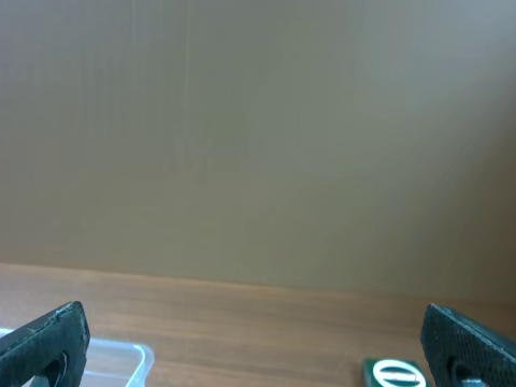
Prompt: Which way, and how far, should the hand shift sideways to be centered on the container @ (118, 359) in inches?
Response: left by 4.9

Prompt: up or down, tool frame, gripper line to the container, how far
Report lengths in inches.
Response: down by 7.1

Prompt: Please estimate how far the container lies ahead of the gripper tips along its pointing axis. Report lengths in inches. Leave out the unit.
Response: 5.3

